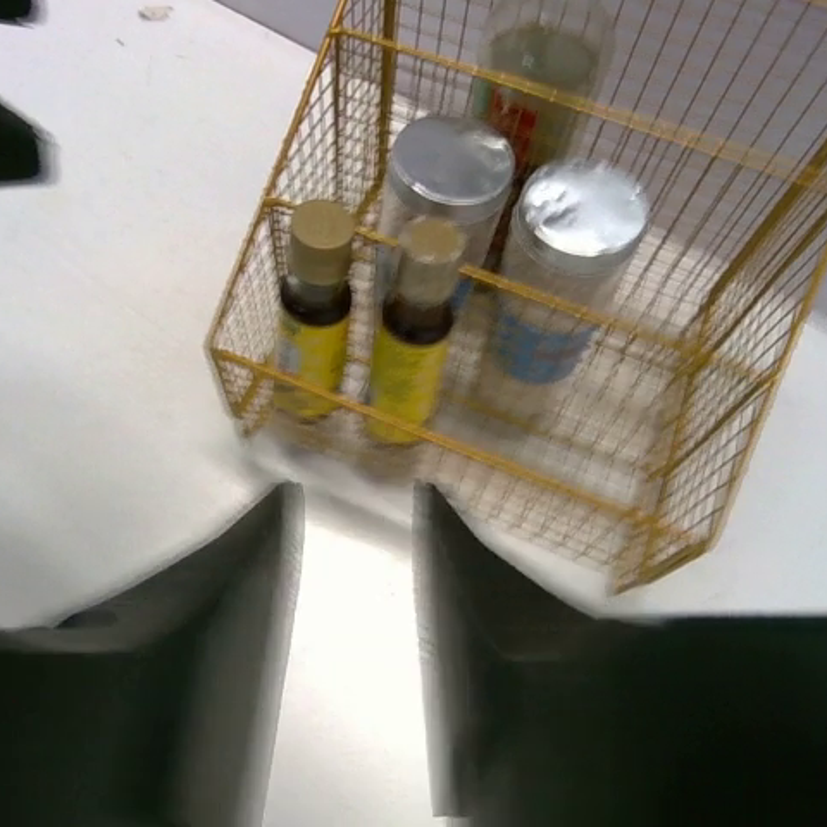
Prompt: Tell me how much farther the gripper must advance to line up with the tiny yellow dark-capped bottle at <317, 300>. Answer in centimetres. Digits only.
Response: 15.4

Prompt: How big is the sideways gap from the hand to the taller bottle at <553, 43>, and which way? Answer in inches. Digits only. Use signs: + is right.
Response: 3.3

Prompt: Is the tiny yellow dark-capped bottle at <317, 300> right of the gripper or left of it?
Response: left

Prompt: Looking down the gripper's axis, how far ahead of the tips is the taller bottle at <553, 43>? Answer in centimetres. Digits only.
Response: 25.2

